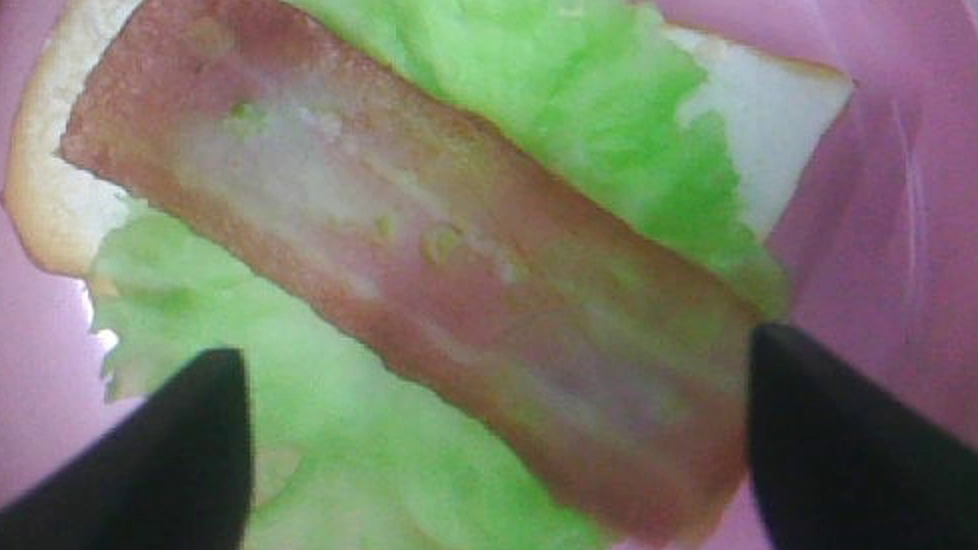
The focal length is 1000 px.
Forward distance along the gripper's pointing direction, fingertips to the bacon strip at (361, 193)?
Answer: Around 6.0 centimeters to go.
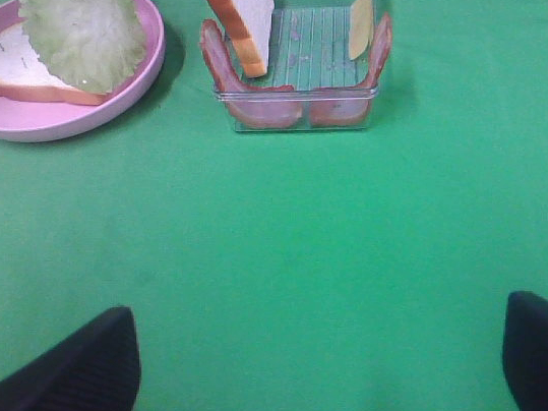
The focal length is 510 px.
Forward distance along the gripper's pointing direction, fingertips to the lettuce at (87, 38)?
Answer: Around 35.5 centimeters to go.
